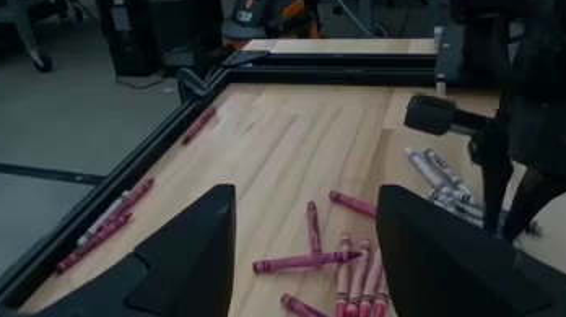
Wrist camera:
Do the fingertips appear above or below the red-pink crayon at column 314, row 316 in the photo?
Above
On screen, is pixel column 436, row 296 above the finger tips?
No
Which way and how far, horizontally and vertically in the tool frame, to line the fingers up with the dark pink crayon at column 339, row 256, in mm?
Right by 47 mm, down by 200 mm
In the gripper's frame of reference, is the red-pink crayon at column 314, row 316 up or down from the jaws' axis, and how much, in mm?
Down by 213 mm
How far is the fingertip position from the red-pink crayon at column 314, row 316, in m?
0.306 m
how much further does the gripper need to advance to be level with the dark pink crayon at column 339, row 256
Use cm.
27.6 cm
